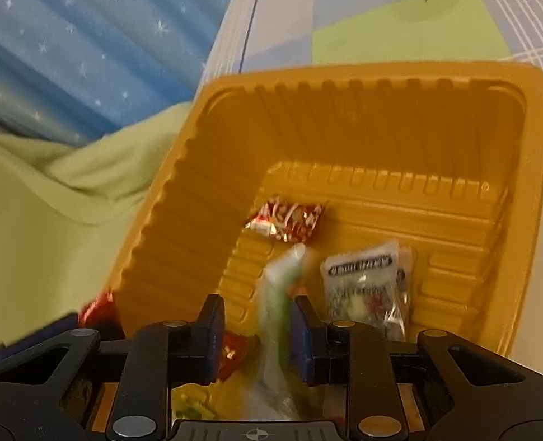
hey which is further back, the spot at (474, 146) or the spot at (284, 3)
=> spot at (284, 3)
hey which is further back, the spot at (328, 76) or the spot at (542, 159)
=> spot at (328, 76)
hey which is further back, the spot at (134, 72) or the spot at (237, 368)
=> spot at (134, 72)
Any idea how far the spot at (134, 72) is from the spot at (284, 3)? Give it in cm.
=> 61.6
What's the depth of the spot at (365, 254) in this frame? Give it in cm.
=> 20.8
